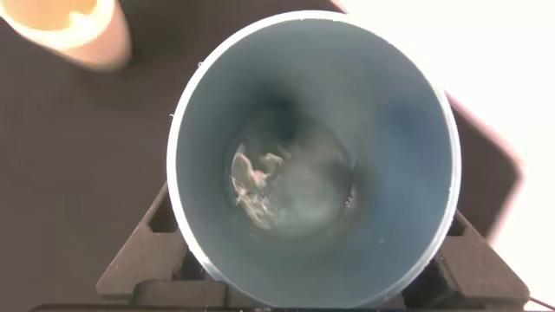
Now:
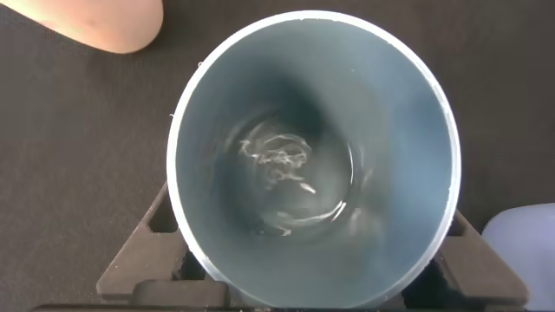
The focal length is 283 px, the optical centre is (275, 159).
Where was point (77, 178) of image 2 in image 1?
[67, 141]
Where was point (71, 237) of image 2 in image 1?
[61, 176]
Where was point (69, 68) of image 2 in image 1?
[64, 75]
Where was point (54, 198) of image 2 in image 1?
[50, 152]
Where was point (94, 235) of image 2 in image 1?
[76, 175]
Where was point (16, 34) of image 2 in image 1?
[28, 48]
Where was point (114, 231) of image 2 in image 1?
[89, 174]
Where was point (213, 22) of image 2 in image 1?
[159, 59]
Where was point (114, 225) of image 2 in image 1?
[89, 171]
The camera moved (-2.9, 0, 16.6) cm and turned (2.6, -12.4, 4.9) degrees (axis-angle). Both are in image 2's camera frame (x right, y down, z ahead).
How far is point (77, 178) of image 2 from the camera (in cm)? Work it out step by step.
In image 1: (67, 141)
Lens distortion: small
Without the rotation = (67, 141) rotated by (-2.6, 12.4, -4.9) degrees = (149, 169)
Parallax in x = 149 − 77 = 72 px
Pixels from centre = 149 − 275 = -126 px
Depth = (focal length × move right − pixels from centre × move ahead) ÷ parallax = (283 × (-2.9) − (-126) × 16.6) ÷ 72 = (-820.7 − (-2091.6)) ÷ 72 = 1270.9 ÷ 72 = 17.7 cm
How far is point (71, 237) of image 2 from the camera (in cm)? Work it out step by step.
In image 1: (61, 176)
Lens distortion: small
Without the rotation = (61, 176) rotated by (-2.6, 12.4, -4.9) degrees = (146, 200)
Parallax in x = 146 − 71 = 75 px
Pixels from centre = 146 − 275 = -129 px
Depth = (focal length × move right − pixels from centre × move ahead) ÷ parallax = (283 × (-2.9) − (-129) × 16.6) ÷ 75 = (-820.7 − (-2141.4)) ÷ 75 = 1320.7 ÷ 75 = 17.6 cm
